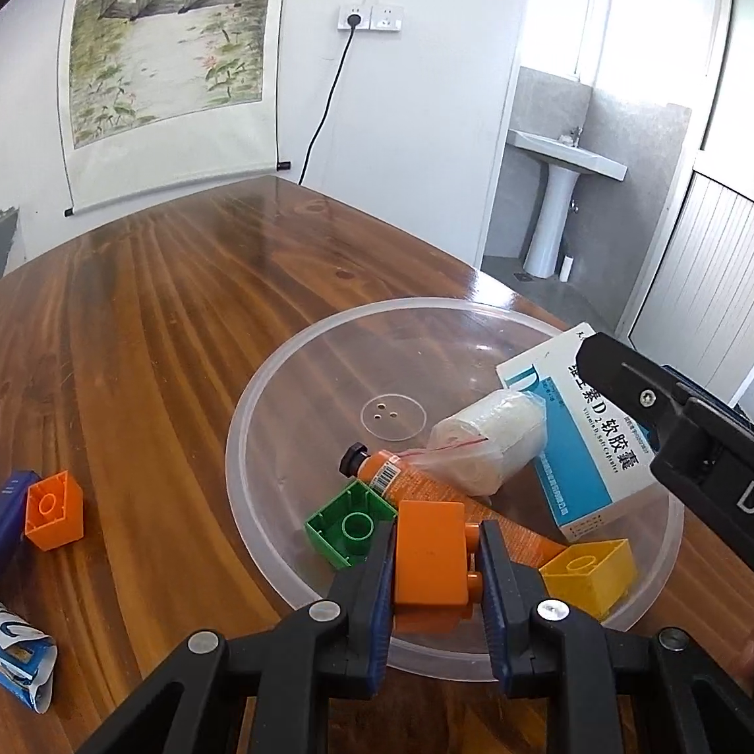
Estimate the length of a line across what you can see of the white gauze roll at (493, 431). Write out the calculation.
Real size ≈ 3.5 cm
Edge pixels: (470, 405), (523, 466)
Size in pixels = √((523 − 470)² + (466 − 405)²) = 81 px
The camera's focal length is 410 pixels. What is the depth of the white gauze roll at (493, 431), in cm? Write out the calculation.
Distance from the camera = focal length × real size ÷ size in pixels = 410 × 3.5 ÷ 81 = 17.7 cm
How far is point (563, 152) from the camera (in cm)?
150.7
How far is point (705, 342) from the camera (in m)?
1.09
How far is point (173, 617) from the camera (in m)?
0.14
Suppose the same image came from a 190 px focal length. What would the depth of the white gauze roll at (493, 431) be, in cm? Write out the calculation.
Distance from the camera = focal length × real size ÷ size in pixels = 190 × 3.5 ÷ 81 = 8.2 cm
